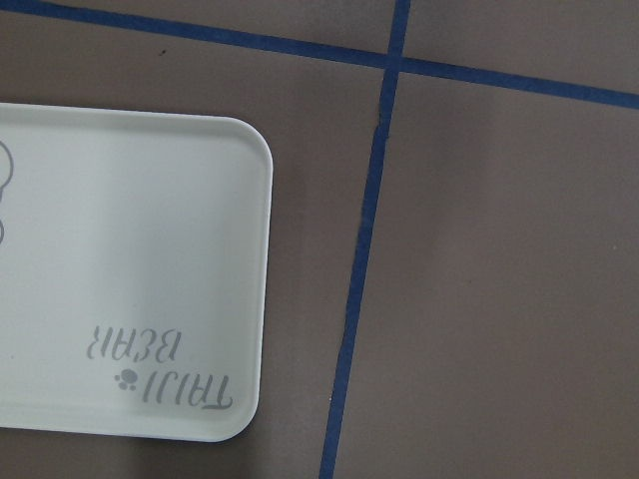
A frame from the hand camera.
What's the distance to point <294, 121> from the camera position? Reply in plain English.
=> Point <294, 121> sits 0.324 m from the camera.
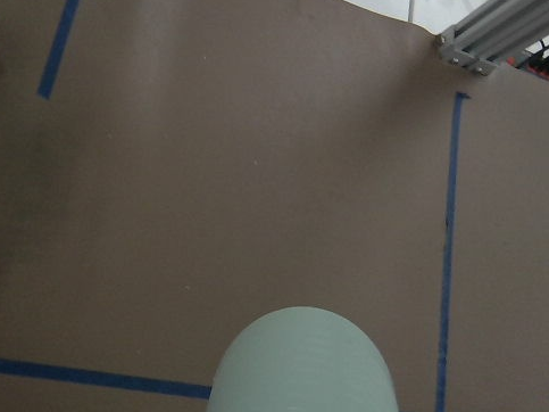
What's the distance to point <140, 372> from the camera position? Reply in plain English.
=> Point <140, 372> sits 0.398 m from the camera.
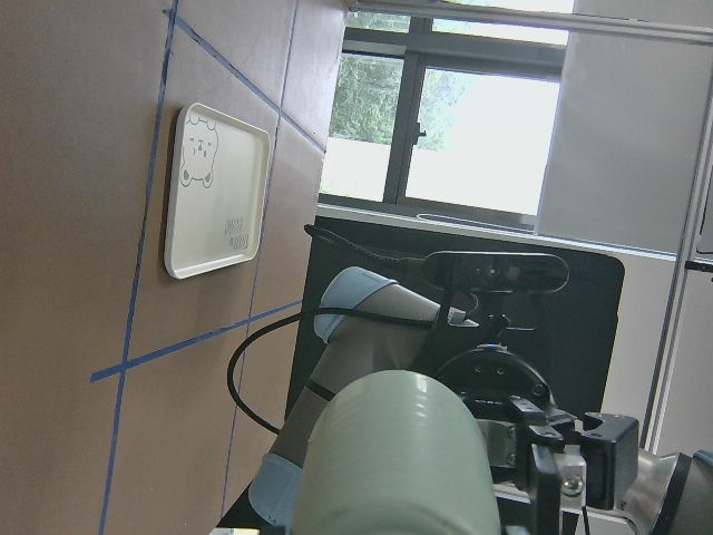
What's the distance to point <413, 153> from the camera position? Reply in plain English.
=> Point <413, 153> sits 2.776 m from the camera.
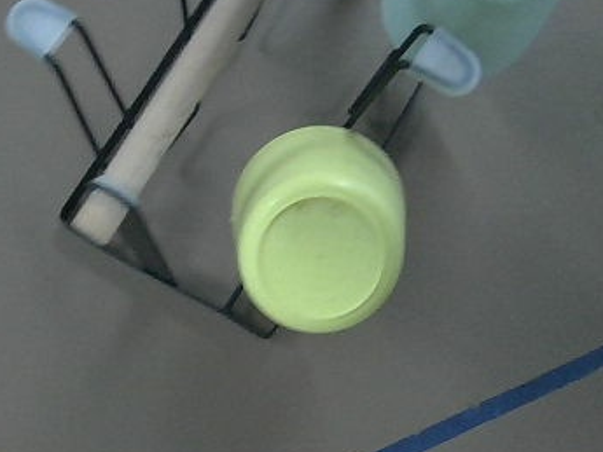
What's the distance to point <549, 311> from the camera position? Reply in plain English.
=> Point <549, 311> sits 0.452 m from the camera.
